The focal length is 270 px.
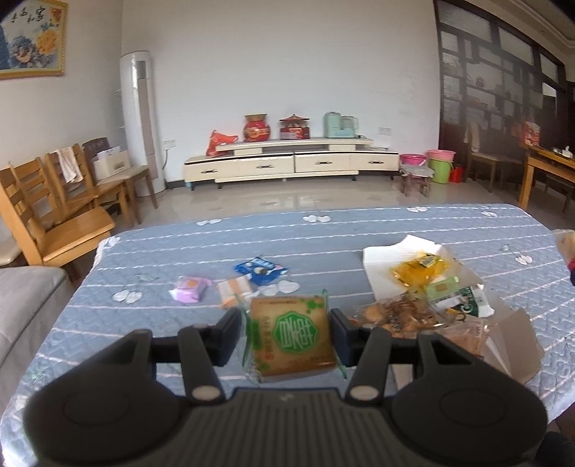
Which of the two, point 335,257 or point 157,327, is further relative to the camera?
point 335,257

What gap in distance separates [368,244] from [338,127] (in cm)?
219.4

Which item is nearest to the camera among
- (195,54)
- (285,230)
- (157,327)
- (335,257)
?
(157,327)

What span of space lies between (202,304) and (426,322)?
0.953 ft

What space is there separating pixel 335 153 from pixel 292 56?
1.030 m

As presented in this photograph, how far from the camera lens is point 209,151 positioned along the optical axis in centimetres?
239.1

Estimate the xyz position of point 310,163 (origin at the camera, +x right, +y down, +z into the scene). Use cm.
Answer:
(21.8, -84.5, 237.2)

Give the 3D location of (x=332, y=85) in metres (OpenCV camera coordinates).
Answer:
(0.432, -1.598, 2.140)

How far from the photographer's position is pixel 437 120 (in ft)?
7.531

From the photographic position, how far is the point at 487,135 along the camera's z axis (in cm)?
227.3

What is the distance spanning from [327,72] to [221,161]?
1.309 meters

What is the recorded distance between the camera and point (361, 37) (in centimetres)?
185.8

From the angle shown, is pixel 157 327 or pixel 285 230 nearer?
pixel 157 327

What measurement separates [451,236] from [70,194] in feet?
6.822

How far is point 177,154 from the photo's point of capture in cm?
240.1

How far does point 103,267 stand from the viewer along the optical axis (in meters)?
0.456

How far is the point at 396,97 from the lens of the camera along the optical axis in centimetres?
219.1

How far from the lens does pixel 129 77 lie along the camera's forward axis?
1701 mm

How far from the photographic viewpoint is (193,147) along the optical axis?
2.390m

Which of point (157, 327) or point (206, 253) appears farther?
point (206, 253)

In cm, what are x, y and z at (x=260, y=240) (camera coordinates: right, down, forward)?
(-5.0, -2.9, 51.5)

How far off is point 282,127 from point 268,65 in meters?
0.638

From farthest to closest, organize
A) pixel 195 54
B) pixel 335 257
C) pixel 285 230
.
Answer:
pixel 195 54 → pixel 285 230 → pixel 335 257
